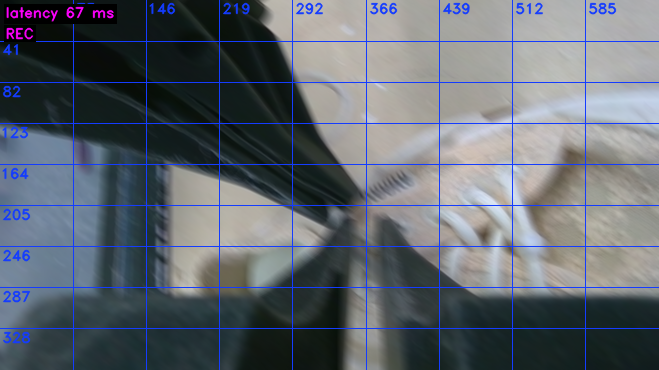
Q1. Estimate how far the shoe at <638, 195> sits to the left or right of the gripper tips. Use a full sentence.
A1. Measured sideways from the fingers, the position of the shoe at <638, 195> is 3.6 inches to the right.

